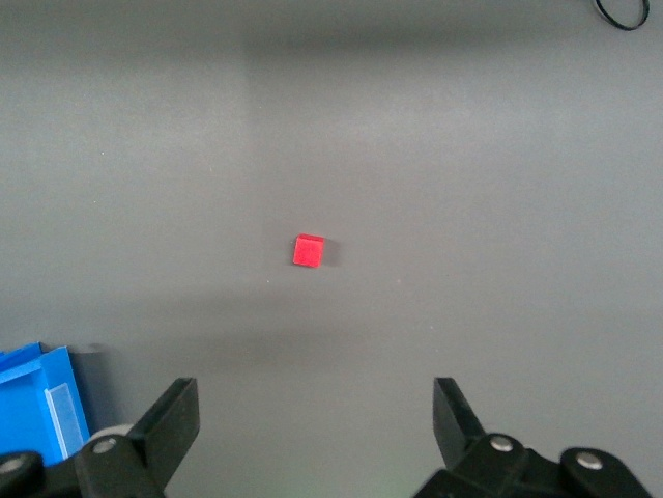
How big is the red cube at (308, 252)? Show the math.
Real size ~ 4.4 cm
Endpoints: (306, 266), (311, 235)
Size in the image = sqrt((311 - 306)**2 + (266 - 235)**2) = 31 px
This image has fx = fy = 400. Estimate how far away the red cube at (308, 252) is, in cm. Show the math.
Distance from the camera = focal length * real size / size in the image = 400 * 4.4 / 31 = 56.8 cm
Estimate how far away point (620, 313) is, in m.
0.58
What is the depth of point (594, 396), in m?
0.61
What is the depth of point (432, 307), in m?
0.59
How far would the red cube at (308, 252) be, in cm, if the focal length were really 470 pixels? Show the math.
Distance from the camera = focal length * real size / size in the image = 470 * 4.4 / 31 = 66.7 cm
